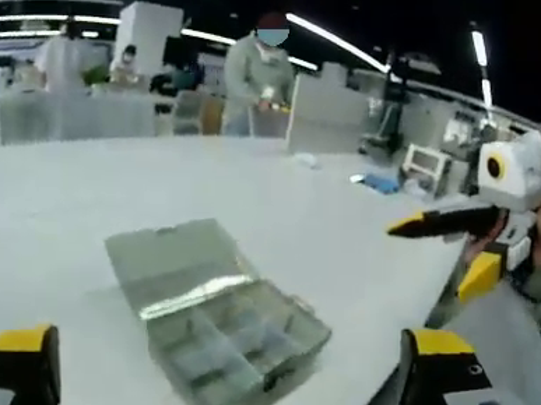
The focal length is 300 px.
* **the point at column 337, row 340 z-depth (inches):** 13.8
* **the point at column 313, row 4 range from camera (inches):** 152.9
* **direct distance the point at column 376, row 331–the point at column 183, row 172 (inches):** 26.3
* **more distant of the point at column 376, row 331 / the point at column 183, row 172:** point at column 183, row 172
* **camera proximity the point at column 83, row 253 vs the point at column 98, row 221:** point at column 83, row 253
